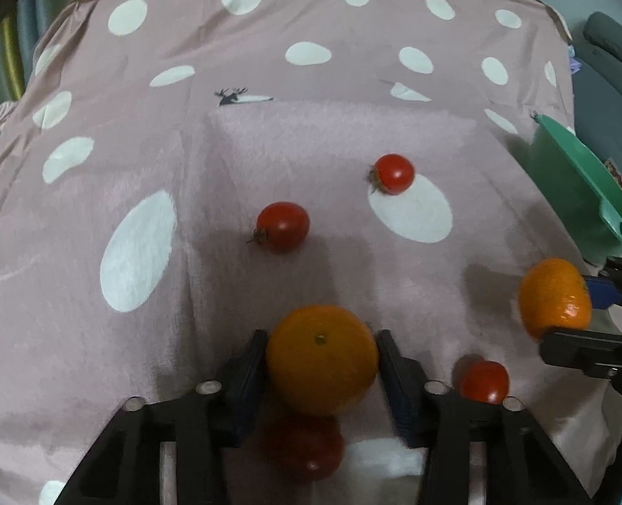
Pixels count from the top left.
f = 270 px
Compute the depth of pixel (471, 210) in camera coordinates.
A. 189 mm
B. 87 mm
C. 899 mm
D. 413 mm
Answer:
A. 189 mm
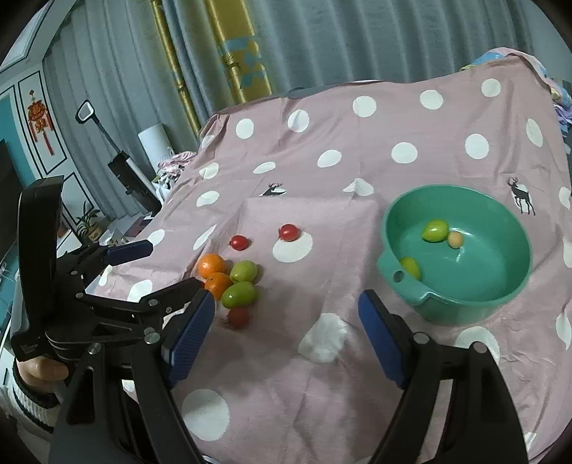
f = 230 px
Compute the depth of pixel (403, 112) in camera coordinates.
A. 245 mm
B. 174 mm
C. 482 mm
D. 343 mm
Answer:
C. 482 mm
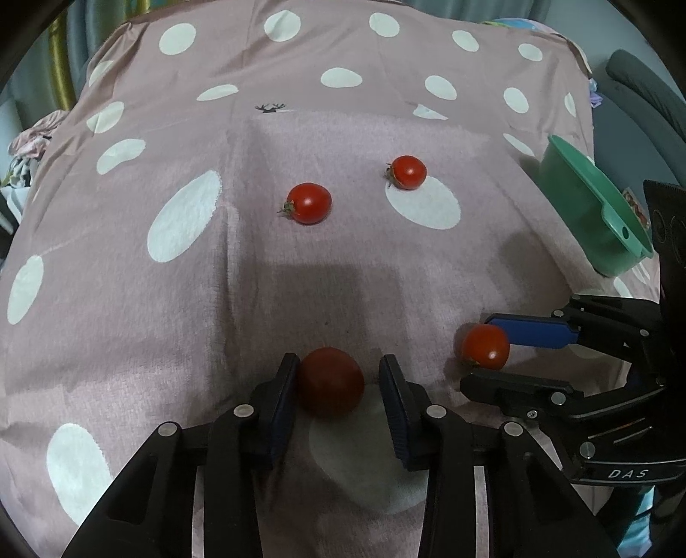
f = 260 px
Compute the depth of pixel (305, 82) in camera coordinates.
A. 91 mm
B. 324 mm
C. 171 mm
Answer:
B. 324 mm
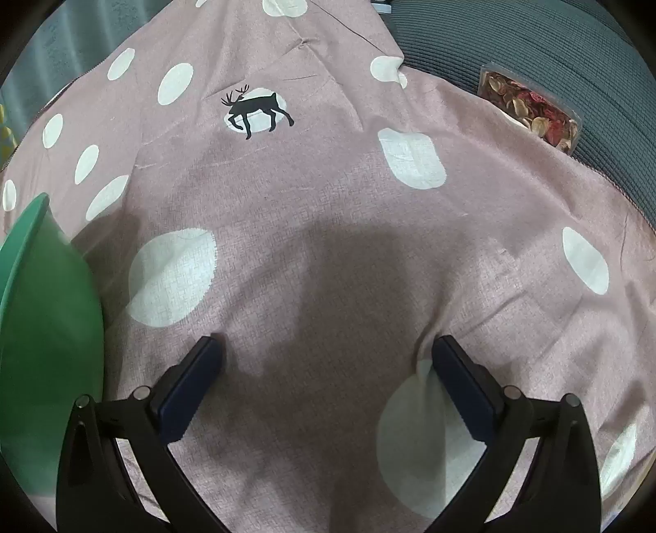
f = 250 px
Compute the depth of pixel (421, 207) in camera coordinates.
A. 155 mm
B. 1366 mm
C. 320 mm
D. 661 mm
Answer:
A. 155 mm
